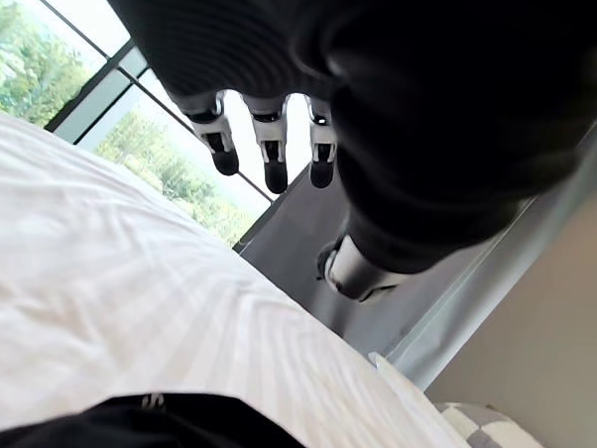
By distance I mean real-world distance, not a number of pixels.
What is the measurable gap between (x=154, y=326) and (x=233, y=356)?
4.50 inches

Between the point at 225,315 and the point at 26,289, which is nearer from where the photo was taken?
the point at 26,289

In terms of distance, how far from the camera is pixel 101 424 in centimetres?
12.9

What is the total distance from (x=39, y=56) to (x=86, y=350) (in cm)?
277.4

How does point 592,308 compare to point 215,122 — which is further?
point 592,308

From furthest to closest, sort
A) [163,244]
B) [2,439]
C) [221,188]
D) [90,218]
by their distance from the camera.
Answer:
1. [221,188]
2. [163,244]
3. [90,218]
4. [2,439]

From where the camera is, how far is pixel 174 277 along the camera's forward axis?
0.460 meters

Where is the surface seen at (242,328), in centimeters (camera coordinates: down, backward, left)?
(17.0, -48.6, 9.0)

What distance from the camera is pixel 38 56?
211.2 cm

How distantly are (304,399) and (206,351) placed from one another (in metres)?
0.175

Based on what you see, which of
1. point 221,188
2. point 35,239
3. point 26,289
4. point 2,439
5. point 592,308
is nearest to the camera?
point 2,439

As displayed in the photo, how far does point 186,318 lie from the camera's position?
0.377 m

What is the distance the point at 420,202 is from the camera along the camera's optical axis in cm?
6.8

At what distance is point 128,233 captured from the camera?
18.54 inches

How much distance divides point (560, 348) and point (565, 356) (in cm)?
5.1

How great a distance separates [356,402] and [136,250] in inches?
19.61

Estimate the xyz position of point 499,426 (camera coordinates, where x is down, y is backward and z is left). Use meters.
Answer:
(0.704, -0.996, -0.697)

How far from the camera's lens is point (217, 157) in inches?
6.97

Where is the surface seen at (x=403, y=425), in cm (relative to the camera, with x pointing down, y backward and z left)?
(49.1, -71.1, -25.5)

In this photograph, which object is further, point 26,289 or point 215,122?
point 26,289

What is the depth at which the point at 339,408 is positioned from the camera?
496mm

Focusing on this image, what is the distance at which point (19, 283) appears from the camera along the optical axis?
0.229 meters

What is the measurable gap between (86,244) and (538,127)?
415 mm
